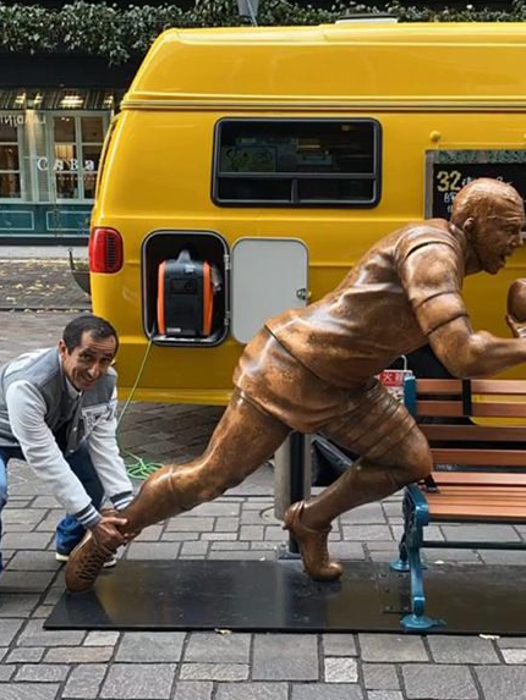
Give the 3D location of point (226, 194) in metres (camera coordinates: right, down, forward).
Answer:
(-0.22, -0.95, 5.27)

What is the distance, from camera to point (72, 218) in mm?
18873

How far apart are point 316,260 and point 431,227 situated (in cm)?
213

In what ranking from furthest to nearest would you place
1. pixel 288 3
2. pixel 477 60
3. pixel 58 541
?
pixel 288 3 → pixel 477 60 → pixel 58 541

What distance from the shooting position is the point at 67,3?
698 inches

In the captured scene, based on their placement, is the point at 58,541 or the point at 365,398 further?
the point at 58,541

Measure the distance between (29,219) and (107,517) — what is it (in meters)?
16.2

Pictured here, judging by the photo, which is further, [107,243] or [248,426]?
[107,243]

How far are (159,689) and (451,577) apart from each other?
1.51m

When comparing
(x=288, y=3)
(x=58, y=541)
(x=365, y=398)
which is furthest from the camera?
(x=288, y=3)

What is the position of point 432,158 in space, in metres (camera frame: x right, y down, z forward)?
(1.00, -1.14, 5.11)

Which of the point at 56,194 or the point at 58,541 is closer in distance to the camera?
the point at 58,541

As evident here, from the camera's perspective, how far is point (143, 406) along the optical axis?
279 inches

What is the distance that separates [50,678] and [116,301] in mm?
2630

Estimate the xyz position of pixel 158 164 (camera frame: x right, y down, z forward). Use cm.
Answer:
(-63, -112, 522)

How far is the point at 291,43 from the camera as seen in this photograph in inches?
202

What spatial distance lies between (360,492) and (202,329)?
1983 millimetres

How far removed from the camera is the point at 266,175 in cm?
526

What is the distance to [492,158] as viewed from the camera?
5.10 m

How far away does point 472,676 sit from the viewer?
126 inches

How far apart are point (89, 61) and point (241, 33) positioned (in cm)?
1336

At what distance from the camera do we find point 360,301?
10.6 ft

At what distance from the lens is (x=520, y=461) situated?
12.7 ft
